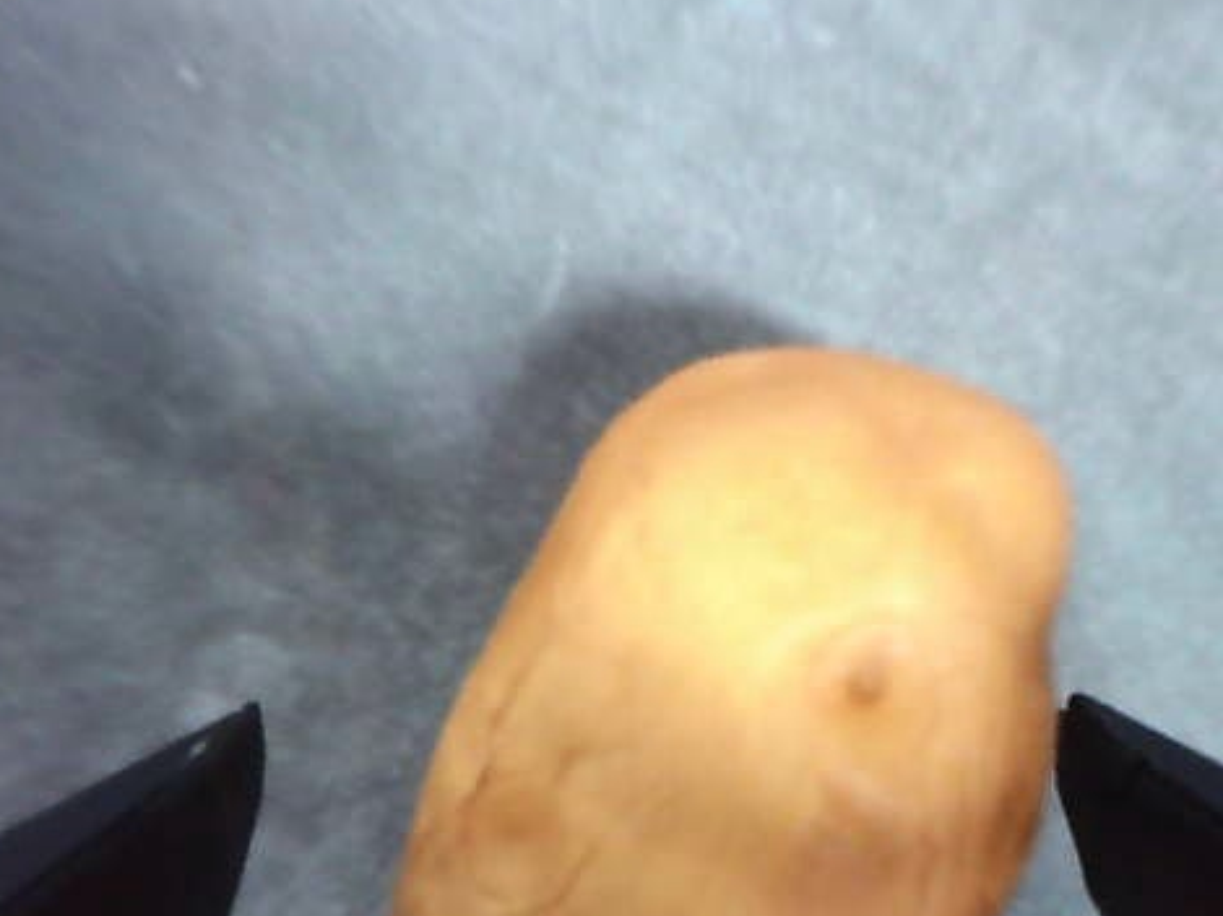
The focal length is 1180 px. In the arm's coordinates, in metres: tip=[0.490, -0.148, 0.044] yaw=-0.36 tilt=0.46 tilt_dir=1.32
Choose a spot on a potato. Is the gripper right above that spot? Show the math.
Potato: pixel (737, 779)
Spot straight below the gripper: (661, 740)
Gap right in the image ≈ 0.008 m
Gap up in the image ≈ -0.001 m
Image right, in the arm's axes = (cos(yaw), sin(yaw)) = (cos(-0.36), sin(-0.36)) = (0.936, -0.352)
Image up, in the arm's axes = (-sin(yaw), cos(yaw)) = (0.352, 0.936)
Move = gap right × image right + gap up × image up = 0.008 × (0.936, -0.352) + (-0.001) × (0.352, 0.936) = (0.007, -0.004) m
Goal = tip + move = (0.490, -0.148) + (0.007, -0.004) = (0.497, -0.152) m
Length of the move = √(0.007² + (-0.004)²) = 0.008 m
Lined up (within 0.02 m)? 0.008 < 0.02, so yes
